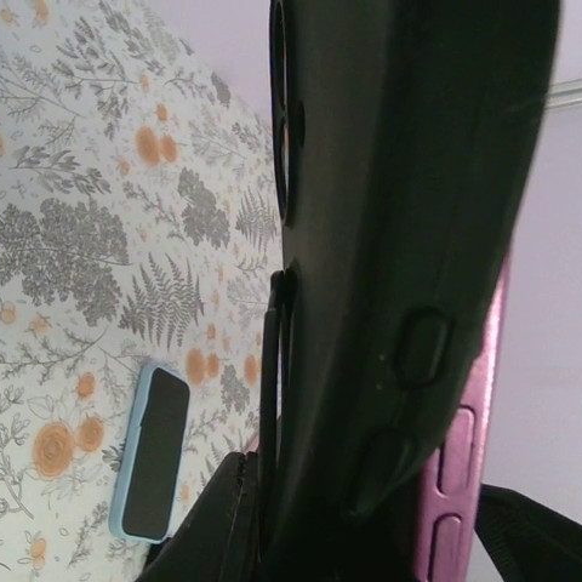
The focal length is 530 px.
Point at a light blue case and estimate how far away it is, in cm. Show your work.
Pixel: (154, 451)
Edges: (135, 540), (166, 368)
Span in pixels = sqrt((166 - 135)^2 + (540 - 368)^2) = 175 px
True span ≈ 15.1 cm
Depth = focal length * true span / span in pixels = 530 * 15.1 / 175 = 45.7 cm
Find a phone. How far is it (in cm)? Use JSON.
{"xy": [384, 243], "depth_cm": 4.2}
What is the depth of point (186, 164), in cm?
60.2
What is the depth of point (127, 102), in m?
0.51
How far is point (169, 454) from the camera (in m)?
0.49
